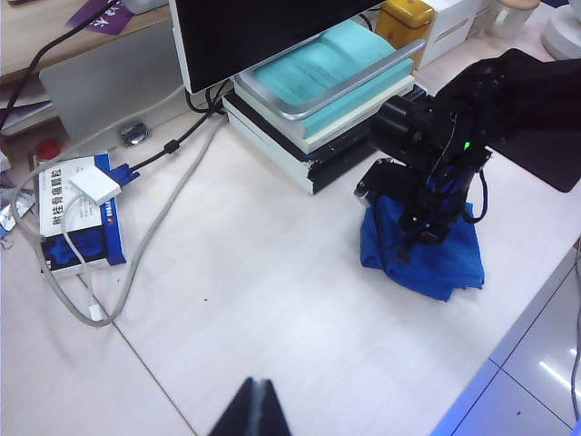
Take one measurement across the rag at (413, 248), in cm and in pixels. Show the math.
True size: about 16.8 cm
Edges: (359, 233), (483, 268)
Size in pixels = sqrt((483 - 359)^2 + (268 - 233)^2) = 129 px
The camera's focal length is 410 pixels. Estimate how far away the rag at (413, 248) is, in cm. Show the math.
Distance from the camera = focal length * true size / size in pixels = 410 * 16.8 / 129 = 53.4 cm
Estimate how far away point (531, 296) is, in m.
0.56
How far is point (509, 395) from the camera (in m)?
1.26
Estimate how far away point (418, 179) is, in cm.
46.6
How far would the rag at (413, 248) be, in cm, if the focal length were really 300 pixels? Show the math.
Distance from the camera = focal length * true size / size in pixels = 300 * 16.8 / 129 = 39.1 cm
